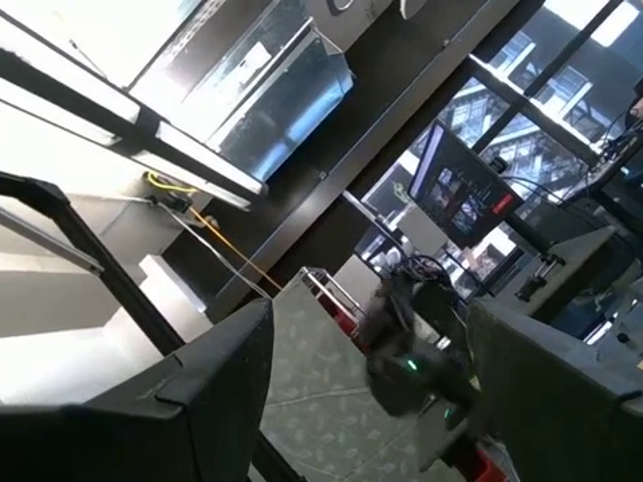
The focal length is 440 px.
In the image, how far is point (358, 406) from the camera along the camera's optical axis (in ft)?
7.418

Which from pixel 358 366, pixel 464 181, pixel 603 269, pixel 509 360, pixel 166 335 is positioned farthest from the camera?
pixel 358 366

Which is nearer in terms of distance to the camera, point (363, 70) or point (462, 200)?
point (462, 200)

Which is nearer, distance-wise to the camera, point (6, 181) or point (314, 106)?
point (6, 181)

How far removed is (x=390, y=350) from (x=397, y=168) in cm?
325.4

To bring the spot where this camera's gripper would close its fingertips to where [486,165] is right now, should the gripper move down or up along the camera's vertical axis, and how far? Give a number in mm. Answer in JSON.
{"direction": "up", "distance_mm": 215}

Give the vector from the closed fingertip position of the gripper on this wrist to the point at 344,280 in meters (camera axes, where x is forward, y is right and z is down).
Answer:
(3.038, 0.160, 0.268)

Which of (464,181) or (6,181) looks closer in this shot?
(6,181)

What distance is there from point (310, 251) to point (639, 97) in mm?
2468

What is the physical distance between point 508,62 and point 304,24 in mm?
1846

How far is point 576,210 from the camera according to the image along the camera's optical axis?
9.541 feet

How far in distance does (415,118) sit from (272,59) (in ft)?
4.919

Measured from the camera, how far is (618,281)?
3.001m

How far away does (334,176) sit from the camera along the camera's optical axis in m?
3.677

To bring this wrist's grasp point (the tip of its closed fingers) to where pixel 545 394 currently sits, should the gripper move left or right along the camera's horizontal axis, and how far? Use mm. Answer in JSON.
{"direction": "right", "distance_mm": 24}

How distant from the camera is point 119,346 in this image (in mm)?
3896

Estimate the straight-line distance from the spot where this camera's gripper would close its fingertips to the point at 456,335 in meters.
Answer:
0.681

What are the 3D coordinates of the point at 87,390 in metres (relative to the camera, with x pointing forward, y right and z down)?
(3.309, -1.766, 1.130)

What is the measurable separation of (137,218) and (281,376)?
74.87 inches

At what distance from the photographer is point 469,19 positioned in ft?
11.637

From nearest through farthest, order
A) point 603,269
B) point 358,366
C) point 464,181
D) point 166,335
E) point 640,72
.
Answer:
point 166,335, point 603,269, point 464,181, point 358,366, point 640,72

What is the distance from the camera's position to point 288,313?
2.418 m

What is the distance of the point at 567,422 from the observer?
0.066 m

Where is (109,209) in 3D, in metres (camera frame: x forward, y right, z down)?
(3.182, -1.539, -0.229)

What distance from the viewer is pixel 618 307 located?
305.1cm

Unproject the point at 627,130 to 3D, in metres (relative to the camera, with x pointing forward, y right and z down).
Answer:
(2.282, 1.667, -0.602)

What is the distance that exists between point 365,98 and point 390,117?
28.5cm
